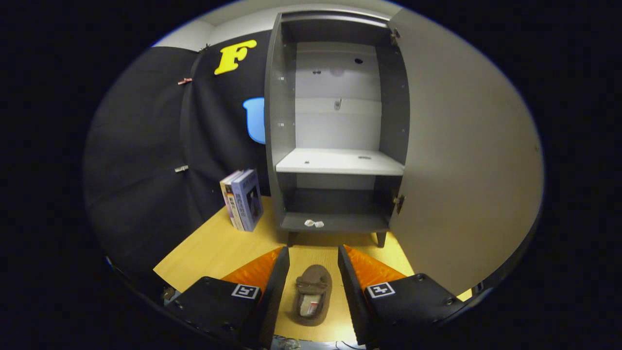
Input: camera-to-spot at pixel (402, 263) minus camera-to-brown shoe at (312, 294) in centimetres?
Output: Roughly 8.2 cm
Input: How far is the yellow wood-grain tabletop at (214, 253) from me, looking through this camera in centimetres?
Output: Roughly 44.0 cm
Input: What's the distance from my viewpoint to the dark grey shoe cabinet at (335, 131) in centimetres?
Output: Roughly 59.6 cm
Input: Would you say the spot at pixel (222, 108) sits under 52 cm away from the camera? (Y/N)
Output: N
